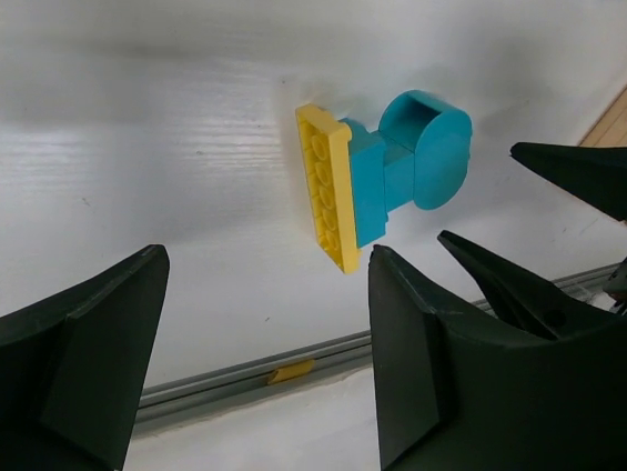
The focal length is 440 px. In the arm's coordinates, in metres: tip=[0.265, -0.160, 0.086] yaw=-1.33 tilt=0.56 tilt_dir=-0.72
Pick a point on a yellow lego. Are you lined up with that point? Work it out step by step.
Yellow lego: pixel (324, 137)
Spot straight below the gripper: (188, 165)
Error right in the picture ≈ 0.058 m
Error up in the picture ≈ 0.015 m
Picture right, in the arm's axes = (cos(yaw), sin(yaw)) = (cos(-1.33), sin(-1.33)) = (0.238, -0.971)
Picture up, in the arm's axes = (-sin(yaw), cos(yaw)) = (0.971, 0.238)
Move = error right × picture right + error up × picture up = 0.058 × (0.238, -0.971) + 0.015 × (0.971, 0.238) = (0.028, -0.053) m
Target = tip + move = (0.265, -0.160) + (0.028, -0.053) = (0.293, -0.213) m
Length of the move = √(0.028² + (-0.053)²) = 0.060 m
Lined up (within 0.02 m)? 0.060 ≥ 0.02, so no
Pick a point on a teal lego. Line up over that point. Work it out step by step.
Teal lego: pixel (413, 159)
Spot straight below the gripper: (188, 165)
Error right in the picture ≈ 0.110 m
Error up in the picture ≈ -0.005 m
Picture right, in the arm's axes = (cos(yaw), sin(yaw)) = (cos(-1.33), sin(-1.33)) = (0.238, -0.971)
Picture up, in the arm's axes = (-sin(yaw), cos(yaw)) = (0.971, 0.238)
Move = error right × picture right + error up × picture up = 0.110 × (0.238, -0.971) + (-0.005) × (0.971, 0.238) = (0.021, -0.108) m
Target = tip + move = (0.265, -0.160) + (0.021, -0.108) = (0.286, -0.268) m
Length of the move = √(0.021² + (-0.108)²) = 0.110 m
Lined up already (within 0.02 m)? 0.110 ≥ 0.02, so no
